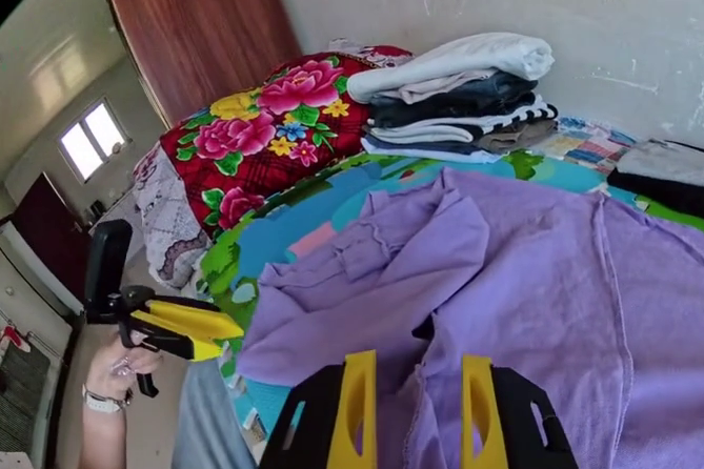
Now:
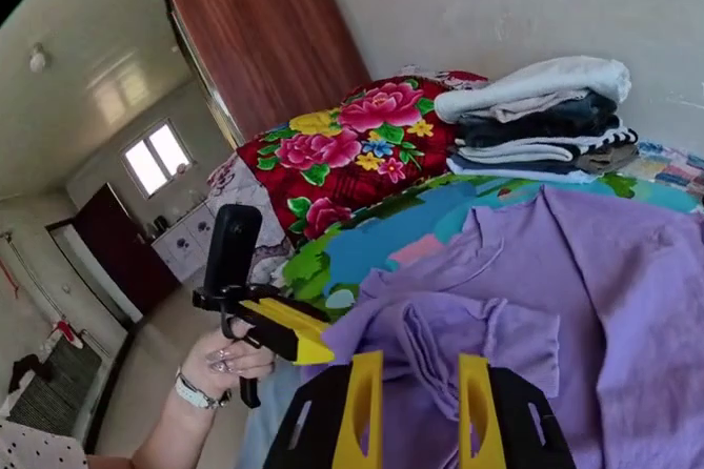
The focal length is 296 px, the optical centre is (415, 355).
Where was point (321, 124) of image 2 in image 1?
[240, 107]
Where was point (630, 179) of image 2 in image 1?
[537, 157]
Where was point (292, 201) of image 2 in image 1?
[206, 193]
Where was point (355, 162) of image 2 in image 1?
[267, 148]
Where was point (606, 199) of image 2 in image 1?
[500, 180]
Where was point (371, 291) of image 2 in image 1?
[269, 285]
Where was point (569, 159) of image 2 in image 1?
[470, 140]
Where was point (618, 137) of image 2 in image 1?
[532, 114]
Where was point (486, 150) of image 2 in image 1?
[395, 131]
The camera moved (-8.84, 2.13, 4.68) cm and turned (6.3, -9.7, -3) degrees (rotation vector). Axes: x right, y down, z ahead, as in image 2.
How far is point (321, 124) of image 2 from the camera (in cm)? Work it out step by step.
Match in image 1: (240, 107)
Lens distortion: too large to triangulate
Depth ≈ 77.7 cm
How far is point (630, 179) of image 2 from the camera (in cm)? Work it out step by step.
Match in image 1: (537, 157)
Lens distortion: too large to triangulate
Depth ≈ 47.5 cm
